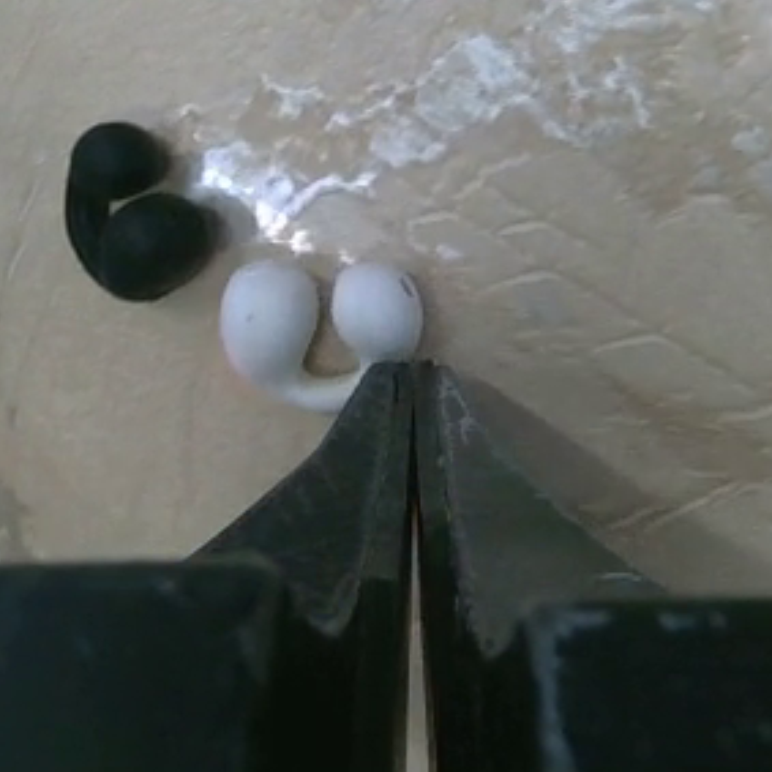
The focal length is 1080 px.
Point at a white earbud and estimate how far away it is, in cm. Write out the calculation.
Position in the image: (268, 298)
Edge pixels: (221, 334), (417, 340)
Span in pixels = √((417 - 221)² + (340 - 334)²) = 196 px
Physical span ≈ 2.8 cm
Distance from the camera = focal length · physical span / span in pixels = 1080 · 2.8 / 196 = 15.4 cm
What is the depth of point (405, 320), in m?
0.149
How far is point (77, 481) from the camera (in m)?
0.173
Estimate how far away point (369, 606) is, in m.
0.069
